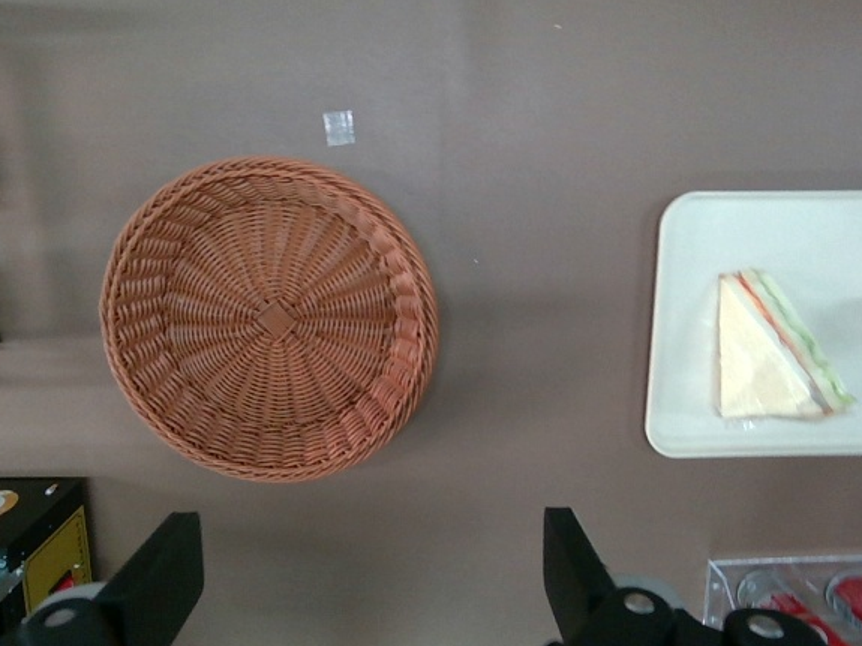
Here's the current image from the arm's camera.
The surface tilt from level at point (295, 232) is 2°.
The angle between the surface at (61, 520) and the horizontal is 88°.
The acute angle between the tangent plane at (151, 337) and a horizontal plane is 55°.
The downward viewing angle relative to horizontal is 77°.
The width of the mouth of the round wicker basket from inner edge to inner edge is 27.6 cm.
